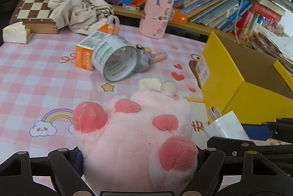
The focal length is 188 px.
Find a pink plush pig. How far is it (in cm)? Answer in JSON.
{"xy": [137, 138], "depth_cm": 10.3}
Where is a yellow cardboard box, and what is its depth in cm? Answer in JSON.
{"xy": [250, 97], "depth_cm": 28.3}
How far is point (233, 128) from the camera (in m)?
0.19
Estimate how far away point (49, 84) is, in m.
0.33
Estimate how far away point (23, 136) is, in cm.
23.9
